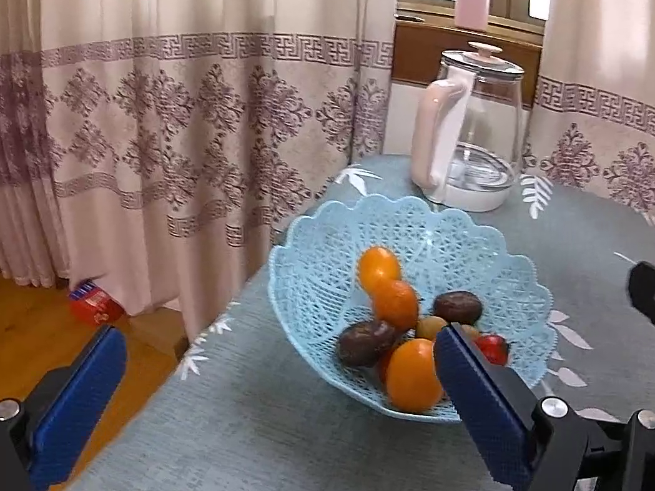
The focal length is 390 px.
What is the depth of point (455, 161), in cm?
46.9
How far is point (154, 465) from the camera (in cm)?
18.0
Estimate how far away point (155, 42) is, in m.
0.684
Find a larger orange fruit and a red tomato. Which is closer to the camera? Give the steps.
Larger orange fruit: pixel (376, 266), depth ≈ 29.5 cm
Red tomato: pixel (494, 345), depth ≈ 21.6 cm
Depths: 21.6 < 29.5
Answer: red tomato
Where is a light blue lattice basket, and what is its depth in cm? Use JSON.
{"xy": [442, 249], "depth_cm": 32.4}
